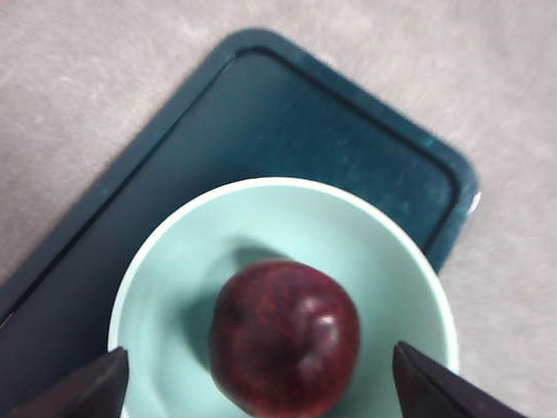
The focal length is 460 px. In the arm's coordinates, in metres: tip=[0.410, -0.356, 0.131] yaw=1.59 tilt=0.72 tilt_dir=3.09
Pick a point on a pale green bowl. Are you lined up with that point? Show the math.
Pale green bowl: at (184, 256)
Where the gripper would land if it went straight down: (259, 372)
Error right in the image ≈ -0.030 m
Error up in the image ≈ 0.049 m
Image right, in the arm's axes = (cos(yaw), sin(yaw)) = (cos(1.59), sin(1.59)) = (-0.019, 1.000)
Image up, in the arm's axes = (-sin(yaw), cos(yaw)) = (-1.000, -0.019)
Move = error right · image right + error up · image up = -0.030 · (-0.019, 1.000) + 0.049 · (-1.000, -0.019) = (-0.048, -0.031) m
New position = tip + move = (0.410, -0.356) + (-0.048, -0.031) = (0.362, -0.387) m
Length of the move = √((-0.048)² + (-0.031)²) = 0.057 m
Lined up (within 0.02 m)? 0.057 ≥ 0.02, so no
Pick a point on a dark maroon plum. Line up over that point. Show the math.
Dark maroon plum: at (285, 340)
Where the gripper would land if it went straight down: (259, 372)
Error right in the image ≈ 0.009 m
Error up in the image ≈ 0.011 m
Image right, in the arm's axes = (cos(yaw), sin(yaw)) = (cos(1.59), sin(1.59)) = (-0.019, 1.000)
Image up, in the arm's axes = (-sin(yaw), cos(yaw)) = (-1.000, -0.019)
Move = error right · image right + error up · image up = 0.009 · (-0.019, 1.000) + 0.011 · (-1.000, -0.019) = (-0.011, 0.009) m
New position = tip + move = (0.410, -0.356) + (-0.011, 0.009) = (0.399, -0.347) m
Length of the move = √((-0.011)² + 0.009²) = 0.014 m
Lined up already (within 0.02 m)? 0.014 < 0.02, so yes
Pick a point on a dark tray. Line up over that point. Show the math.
Dark tray: at (315, 123)
Where the gripper would land if it went straight down: (259, 372)
Error right in the image ≈ 0.035 m
Error up in the image ≈ 0.138 m
Image right, in the arm's axes = (cos(yaw), sin(yaw)) = (cos(1.59), sin(1.59)) = (-0.019, 1.000)
Image up, in the arm's axes = (-sin(yaw), cos(yaw)) = (-1.000, -0.019)
Move = error right · image right + error up · image up = 0.035 · (-0.019, 1.000) + 0.138 · (-1.000, -0.019) = (-0.139, 0.032) m
New position = tip + move = (0.410, -0.356) + (-0.139, 0.032) = (0.271, -0.324) m
Length of the move = √((-0.139)² + 0.032²) = 0.143 m
Lined up already (within 0.02 m)? 0.143 ≥ 0.02, so no
